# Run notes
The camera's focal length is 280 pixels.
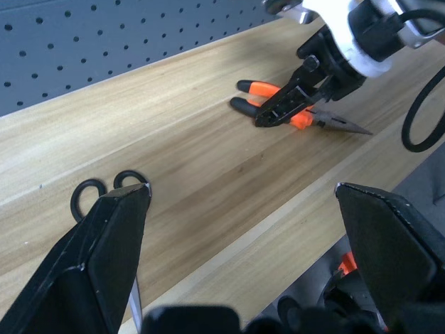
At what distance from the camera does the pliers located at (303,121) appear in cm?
The distance from the camera to the pliers located at (303,121) is 30.7 centimetres.
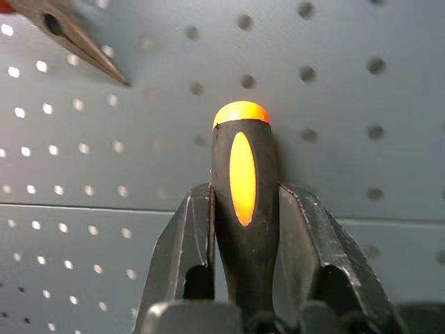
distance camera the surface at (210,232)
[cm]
Measured from the camera, the surface at (210,232) is 7.5 centimetres away.
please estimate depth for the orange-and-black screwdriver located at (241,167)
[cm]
The orange-and-black screwdriver located at (241,167) appears at a camera distance of 9.9 centimetres.
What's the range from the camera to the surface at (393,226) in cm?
The estimated depth of the surface at (393,226) from the camera is 10.3 centimetres.
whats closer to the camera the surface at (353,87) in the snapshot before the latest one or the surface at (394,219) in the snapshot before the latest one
Checking the surface at (353,87) in the snapshot before the latest one against the surface at (394,219) in the snapshot before the latest one, the one with less depth is the surface at (394,219) in the snapshot before the latest one.
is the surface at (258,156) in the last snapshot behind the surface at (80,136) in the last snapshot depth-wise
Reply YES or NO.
NO.
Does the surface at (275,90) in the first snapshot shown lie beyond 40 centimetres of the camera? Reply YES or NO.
NO.
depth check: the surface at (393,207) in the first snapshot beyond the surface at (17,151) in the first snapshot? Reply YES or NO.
NO.
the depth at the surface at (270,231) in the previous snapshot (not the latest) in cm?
Looking through the camera, the surface at (270,231) in the previous snapshot (not the latest) is about 24.6 centimetres away.
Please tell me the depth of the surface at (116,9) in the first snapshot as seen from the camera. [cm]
The surface at (116,9) in the first snapshot sits 26.9 centimetres from the camera.
